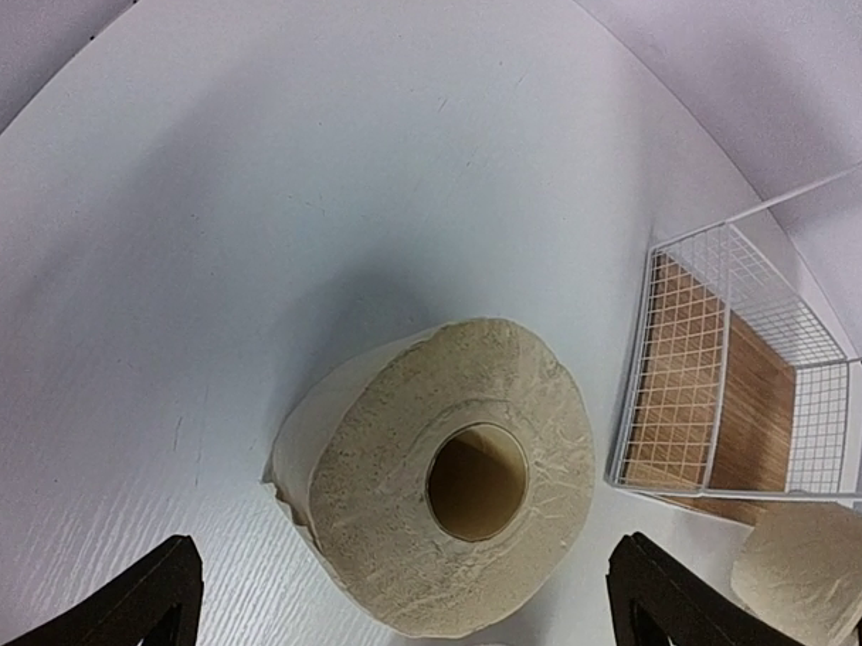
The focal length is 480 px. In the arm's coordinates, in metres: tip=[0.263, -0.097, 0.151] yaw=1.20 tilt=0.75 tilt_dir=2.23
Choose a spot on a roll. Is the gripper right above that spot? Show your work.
Roll: at (418, 517)
Where the gripper would land: (338, 522)
Gap right in the picture ≈ 0.026 m
Gap up in the picture ≈ 0.000 m
Picture right, in the arm's axes = (cos(yaw), sin(yaw)) = (cos(1.20), sin(1.20)) = (0.362, 0.932)
Picture up, in the arm's axes = (-sin(yaw), cos(yaw)) = (-0.932, 0.362)
Move = gap right · picture right + gap up · picture up = 0.026 · (0.362, 0.932) + 0.000 · (-0.932, 0.362) = (0.009, 0.024) m
Goal = tip + move = (0.263, -0.097) + (0.009, 0.024) = (0.272, -0.073) m
Distance to move = √(0.009² + 0.024²) = 0.026 m
Lined up (within 0.02 m)? 0.026 ≥ 0.02, so no
